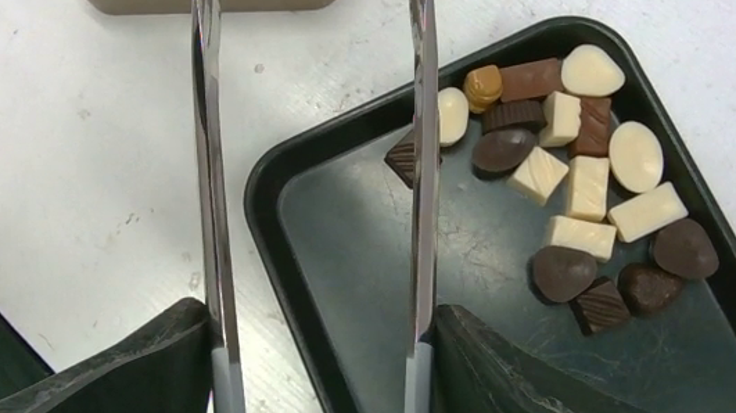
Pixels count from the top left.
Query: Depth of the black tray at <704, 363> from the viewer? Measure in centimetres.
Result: ~33.0 centimetres
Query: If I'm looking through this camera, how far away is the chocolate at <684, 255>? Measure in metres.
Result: ~0.322 metres
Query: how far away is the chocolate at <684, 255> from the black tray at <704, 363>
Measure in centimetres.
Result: ~6.3 centimetres
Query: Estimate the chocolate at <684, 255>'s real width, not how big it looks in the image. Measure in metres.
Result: ~0.031 metres
